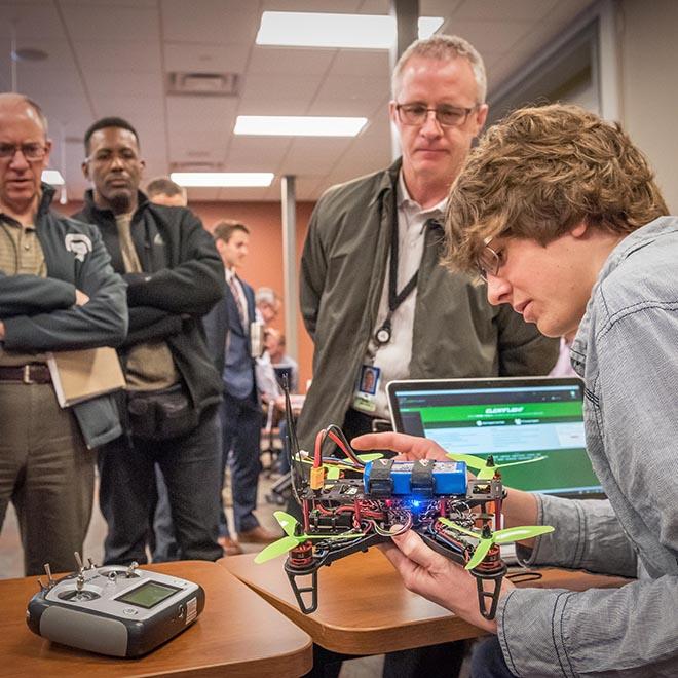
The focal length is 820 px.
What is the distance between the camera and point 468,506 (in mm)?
986

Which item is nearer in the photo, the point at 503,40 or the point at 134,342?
the point at 134,342

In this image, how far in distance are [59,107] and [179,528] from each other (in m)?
5.45

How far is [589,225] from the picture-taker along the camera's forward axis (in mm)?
1102

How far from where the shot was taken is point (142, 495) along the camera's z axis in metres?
2.53

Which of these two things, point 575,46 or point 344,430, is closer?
point 344,430

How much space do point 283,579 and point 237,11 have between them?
4527mm

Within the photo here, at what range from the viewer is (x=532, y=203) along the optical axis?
1.09 meters

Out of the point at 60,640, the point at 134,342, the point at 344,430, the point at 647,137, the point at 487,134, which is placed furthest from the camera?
the point at 647,137

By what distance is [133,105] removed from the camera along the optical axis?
22.9ft

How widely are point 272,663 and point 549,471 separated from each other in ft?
2.66

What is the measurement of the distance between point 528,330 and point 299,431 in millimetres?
618

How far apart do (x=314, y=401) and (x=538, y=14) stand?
4263 mm

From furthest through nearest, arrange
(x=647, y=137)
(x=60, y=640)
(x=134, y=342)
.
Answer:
(x=647, y=137) → (x=134, y=342) → (x=60, y=640)

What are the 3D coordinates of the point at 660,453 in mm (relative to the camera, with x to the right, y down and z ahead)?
(326, 116, 838)

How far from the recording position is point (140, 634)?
3.24 feet

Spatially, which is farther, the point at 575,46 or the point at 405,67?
the point at 575,46

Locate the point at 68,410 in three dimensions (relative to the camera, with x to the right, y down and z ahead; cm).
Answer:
(-68, 18, 206)

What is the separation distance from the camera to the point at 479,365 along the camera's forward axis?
6.31 ft

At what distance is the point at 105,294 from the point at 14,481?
0.55 metres

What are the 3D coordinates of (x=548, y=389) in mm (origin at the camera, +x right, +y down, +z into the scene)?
(418, 102, 1648)

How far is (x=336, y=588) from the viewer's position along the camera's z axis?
126 centimetres

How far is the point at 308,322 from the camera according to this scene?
2309 mm
